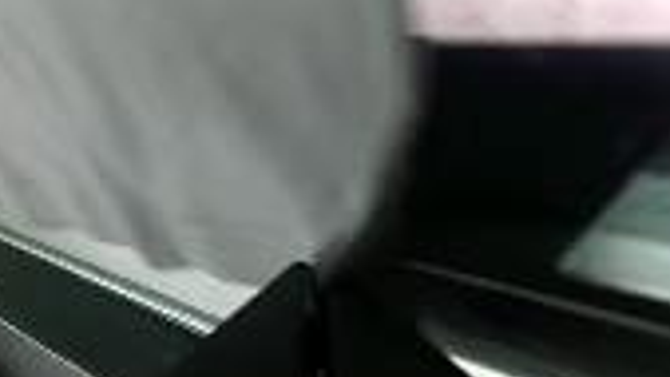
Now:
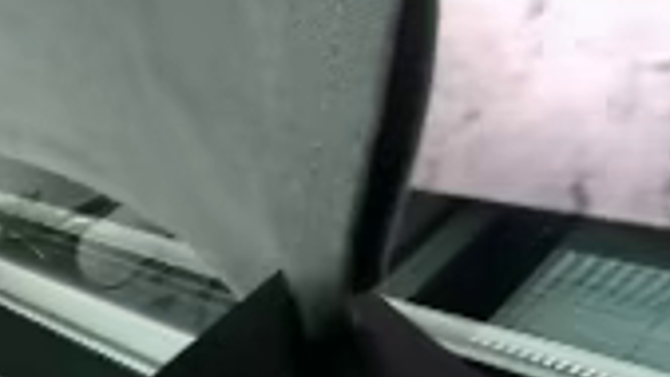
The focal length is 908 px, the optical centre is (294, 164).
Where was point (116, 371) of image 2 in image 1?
[159, 325]
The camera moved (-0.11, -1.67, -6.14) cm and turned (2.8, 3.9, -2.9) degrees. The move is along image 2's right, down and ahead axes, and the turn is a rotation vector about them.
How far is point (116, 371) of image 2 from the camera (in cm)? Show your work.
Same point in image 1: (159, 325)
Lens distortion: small
With the camera's turn undone = (159, 325) rotated by (-2.8, -3.9, 2.9) degrees = (84, 365)
Parallax in x = 84 - 116 = -32 px
Pixels from centre = 84 - 294 = -210 px
Depth = (focal length * move right - pixels from centre * move ahead) / parallax = (908 * (-0.11) - (-210) * (-6.14)) / (-32) = (-99.88 - 1289.4) / (-32) = -1389.28 / (-32) = 43.4 cm
